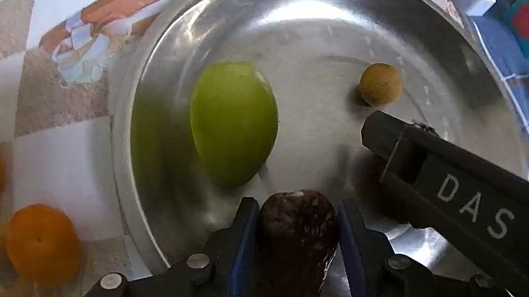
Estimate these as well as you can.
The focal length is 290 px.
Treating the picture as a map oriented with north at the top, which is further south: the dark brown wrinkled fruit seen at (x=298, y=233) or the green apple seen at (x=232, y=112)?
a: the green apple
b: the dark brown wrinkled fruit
b
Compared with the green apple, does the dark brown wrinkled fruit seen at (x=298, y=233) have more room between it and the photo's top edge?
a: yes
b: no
a
